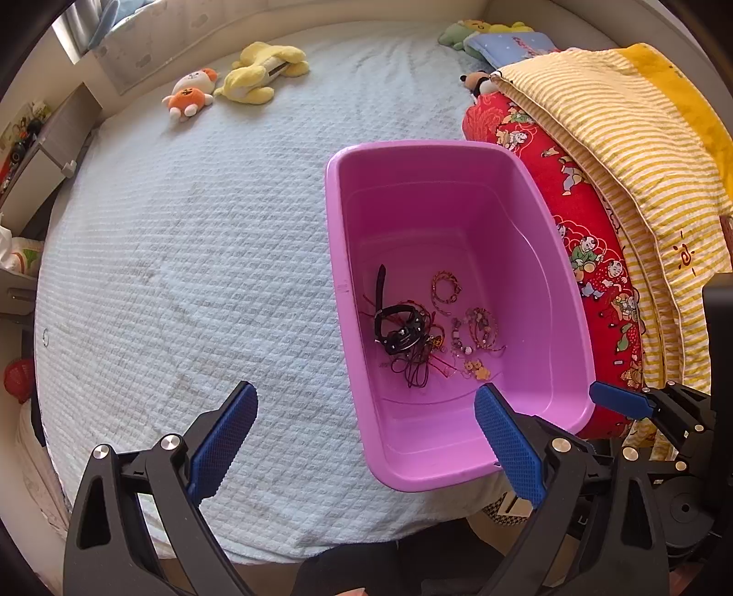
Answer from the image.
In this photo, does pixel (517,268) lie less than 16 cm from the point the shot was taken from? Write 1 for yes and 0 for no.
0

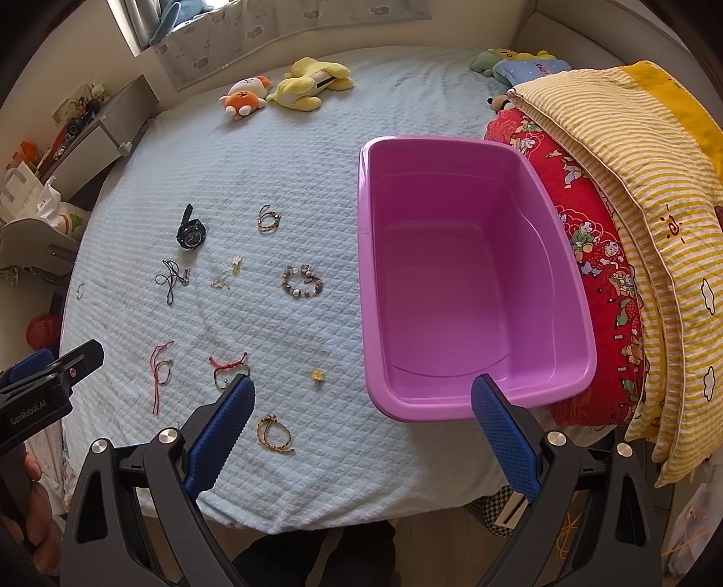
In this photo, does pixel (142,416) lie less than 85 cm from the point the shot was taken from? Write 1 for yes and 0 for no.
1

